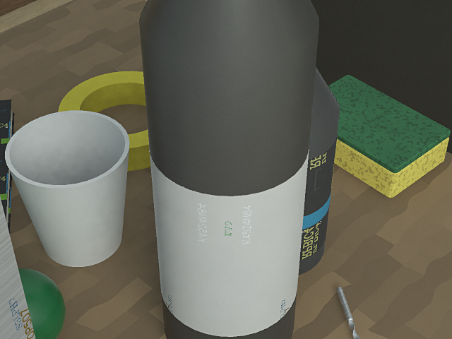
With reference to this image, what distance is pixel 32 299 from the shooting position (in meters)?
0.493

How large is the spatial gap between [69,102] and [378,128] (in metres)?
0.263

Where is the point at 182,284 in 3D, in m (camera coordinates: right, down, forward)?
(-0.025, 0.067, 0.470)

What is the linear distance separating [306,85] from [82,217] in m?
0.215

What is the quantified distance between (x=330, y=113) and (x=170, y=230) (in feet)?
0.430

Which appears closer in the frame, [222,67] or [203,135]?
[222,67]

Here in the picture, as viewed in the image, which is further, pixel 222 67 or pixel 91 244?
pixel 91 244

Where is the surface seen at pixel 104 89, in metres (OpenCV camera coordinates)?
(-0.108, -0.071, 0.717)

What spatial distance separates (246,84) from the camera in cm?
36.7

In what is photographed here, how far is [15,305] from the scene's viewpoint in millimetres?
392

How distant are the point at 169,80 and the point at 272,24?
2.18 inches

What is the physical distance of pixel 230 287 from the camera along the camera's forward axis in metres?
0.457

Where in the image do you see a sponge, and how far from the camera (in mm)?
(384,138), 644 mm

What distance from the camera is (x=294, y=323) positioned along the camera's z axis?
1.763 feet

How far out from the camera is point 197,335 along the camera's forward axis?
0.493 metres

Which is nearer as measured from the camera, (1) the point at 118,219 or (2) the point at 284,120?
(2) the point at 284,120

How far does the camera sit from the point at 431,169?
661 mm

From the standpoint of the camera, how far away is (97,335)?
537mm
